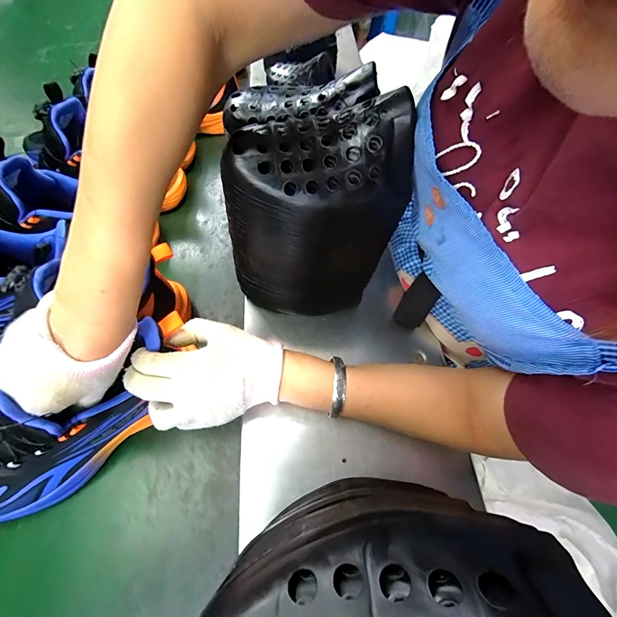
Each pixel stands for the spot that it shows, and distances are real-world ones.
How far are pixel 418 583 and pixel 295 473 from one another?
0.215 metres

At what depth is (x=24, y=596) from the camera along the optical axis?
28.5 centimetres

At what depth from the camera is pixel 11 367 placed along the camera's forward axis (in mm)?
217

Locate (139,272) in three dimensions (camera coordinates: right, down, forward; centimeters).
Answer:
(-12.0, -2.6, 22.2)

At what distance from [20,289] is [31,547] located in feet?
0.807

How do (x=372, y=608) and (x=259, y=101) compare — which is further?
(x=259, y=101)

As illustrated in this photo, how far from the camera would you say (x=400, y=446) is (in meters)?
0.328

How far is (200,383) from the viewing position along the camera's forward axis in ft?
0.906

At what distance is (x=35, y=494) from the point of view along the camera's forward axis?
28.5 cm

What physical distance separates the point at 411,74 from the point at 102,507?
963mm

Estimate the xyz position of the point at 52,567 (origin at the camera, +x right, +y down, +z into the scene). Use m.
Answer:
(-0.243, 0.245, 0.296)

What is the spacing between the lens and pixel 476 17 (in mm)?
187

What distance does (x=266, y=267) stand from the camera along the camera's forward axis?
319mm

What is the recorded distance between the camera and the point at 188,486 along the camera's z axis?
32.3cm

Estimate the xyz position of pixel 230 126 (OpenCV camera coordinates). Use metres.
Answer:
(-0.075, -0.176, 0.301)

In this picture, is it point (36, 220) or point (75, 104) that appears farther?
point (75, 104)

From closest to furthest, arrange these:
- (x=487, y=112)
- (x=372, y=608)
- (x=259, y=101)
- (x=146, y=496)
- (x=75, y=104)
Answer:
(x=372, y=608)
(x=487, y=112)
(x=259, y=101)
(x=146, y=496)
(x=75, y=104)

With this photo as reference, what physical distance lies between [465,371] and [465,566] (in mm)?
217

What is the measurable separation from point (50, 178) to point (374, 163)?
0.393m

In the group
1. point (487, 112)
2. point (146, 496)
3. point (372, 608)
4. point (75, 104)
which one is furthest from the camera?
point (75, 104)

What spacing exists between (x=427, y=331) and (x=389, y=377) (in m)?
0.120

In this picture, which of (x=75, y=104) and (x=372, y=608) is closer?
(x=372, y=608)

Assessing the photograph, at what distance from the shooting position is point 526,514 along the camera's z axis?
0.583 metres
